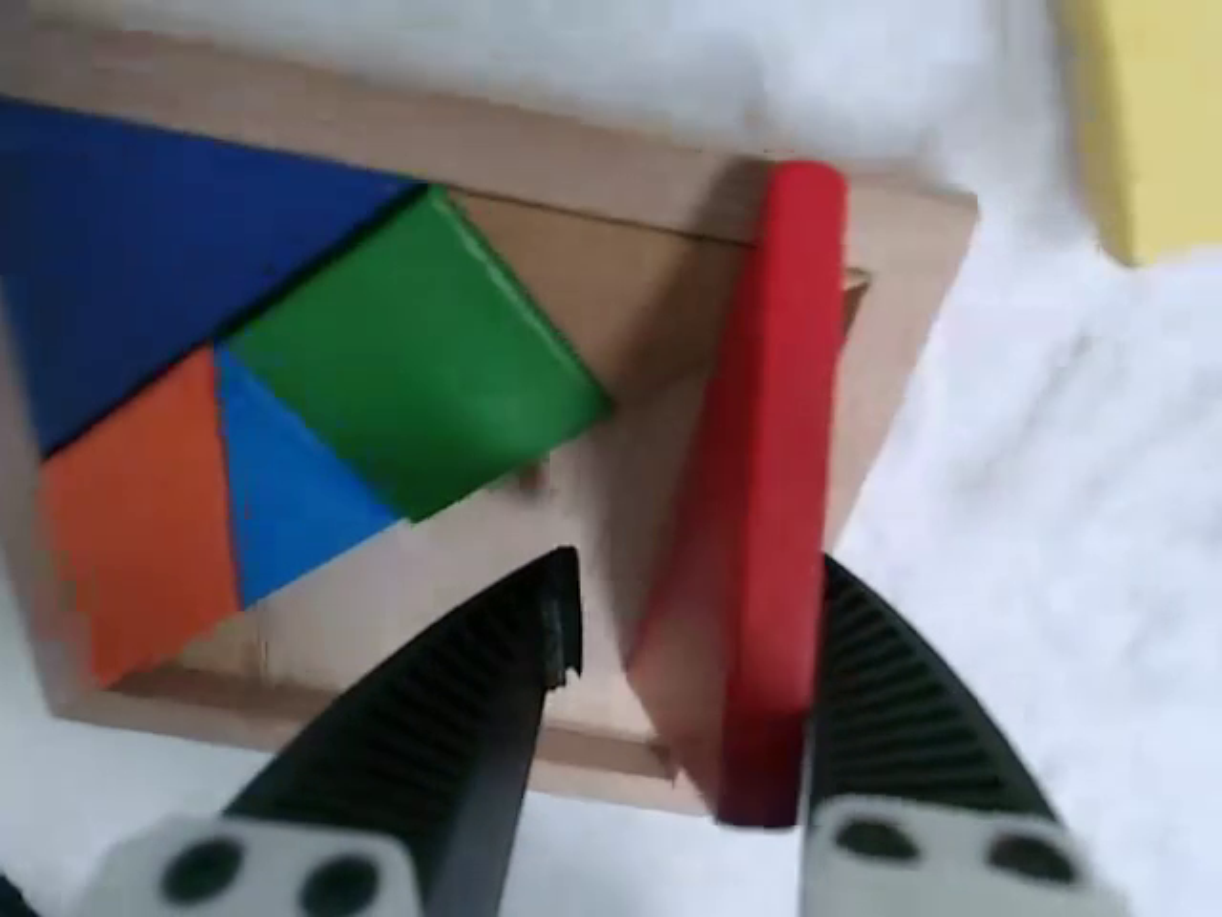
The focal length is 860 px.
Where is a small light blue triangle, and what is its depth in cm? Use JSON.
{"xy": [296, 488], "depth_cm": 12.7}
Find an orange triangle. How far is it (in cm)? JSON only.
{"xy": [134, 518], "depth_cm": 13.2}
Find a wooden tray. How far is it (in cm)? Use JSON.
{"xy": [480, 144], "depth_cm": 10.0}
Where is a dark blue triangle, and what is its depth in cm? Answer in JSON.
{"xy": [134, 230], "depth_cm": 10.7}
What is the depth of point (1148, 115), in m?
0.092
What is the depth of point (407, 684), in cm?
9.9
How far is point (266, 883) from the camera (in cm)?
6.9
